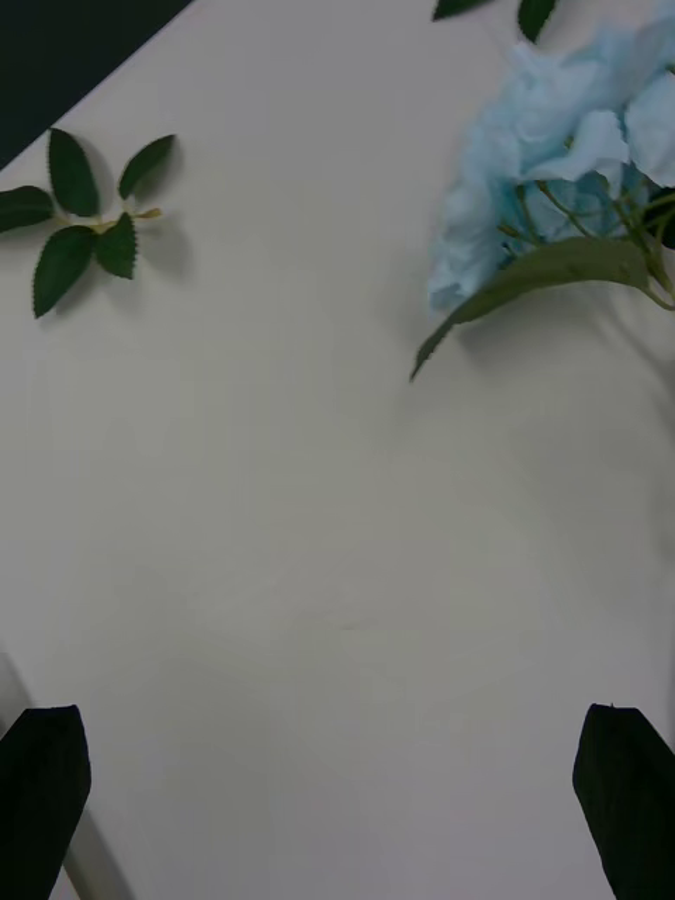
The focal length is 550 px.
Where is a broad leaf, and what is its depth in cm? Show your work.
Pixel: (71, 176)
Endpoints: (58, 130), (82, 215)
Size in the image = √((82 - 58)² + (215 - 130)²) = 88 px
True size ≈ 5.2 cm
Depth = focal length × true size / size in the image = 550 × 5.2 / 88 = 32.5 cm
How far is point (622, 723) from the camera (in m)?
0.09
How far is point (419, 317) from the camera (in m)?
0.29
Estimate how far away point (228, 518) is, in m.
0.32
